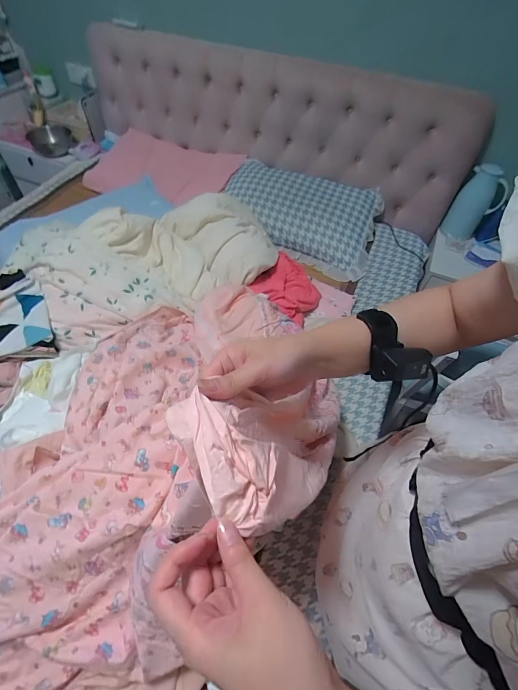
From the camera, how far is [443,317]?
380 mm

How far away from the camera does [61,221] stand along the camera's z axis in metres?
1.348

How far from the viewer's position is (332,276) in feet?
4.467

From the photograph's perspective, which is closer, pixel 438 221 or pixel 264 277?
pixel 264 277

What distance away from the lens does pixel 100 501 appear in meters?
0.635

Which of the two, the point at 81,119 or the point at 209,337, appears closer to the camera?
the point at 209,337

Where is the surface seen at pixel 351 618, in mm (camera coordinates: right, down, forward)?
(138, 406, 497)

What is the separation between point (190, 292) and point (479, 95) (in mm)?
1279

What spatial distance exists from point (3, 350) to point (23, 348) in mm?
49

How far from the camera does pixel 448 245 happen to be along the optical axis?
1.475m

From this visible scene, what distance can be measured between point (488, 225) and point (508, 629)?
60.78 inches

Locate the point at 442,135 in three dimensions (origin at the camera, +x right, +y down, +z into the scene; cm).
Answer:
(69.6, -79.3, 126.5)

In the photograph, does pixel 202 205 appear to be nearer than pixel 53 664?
No

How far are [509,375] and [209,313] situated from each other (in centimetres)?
78.8

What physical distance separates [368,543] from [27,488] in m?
0.646

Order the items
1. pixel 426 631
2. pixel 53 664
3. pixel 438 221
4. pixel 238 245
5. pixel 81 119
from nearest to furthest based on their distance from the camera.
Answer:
pixel 426 631 → pixel 53 664 → pixel 238 245 → pixel 438 221 → pixel 81 119

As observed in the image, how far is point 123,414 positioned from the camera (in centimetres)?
70.1

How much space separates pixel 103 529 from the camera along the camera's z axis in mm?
614

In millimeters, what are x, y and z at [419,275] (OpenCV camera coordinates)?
(659, -285, 1376)

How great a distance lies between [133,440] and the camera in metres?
0.678

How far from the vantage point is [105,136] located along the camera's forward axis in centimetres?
192.7

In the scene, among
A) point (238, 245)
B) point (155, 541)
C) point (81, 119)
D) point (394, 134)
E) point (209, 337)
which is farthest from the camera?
point (81, 119)

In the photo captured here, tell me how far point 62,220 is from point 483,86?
1.684 metres
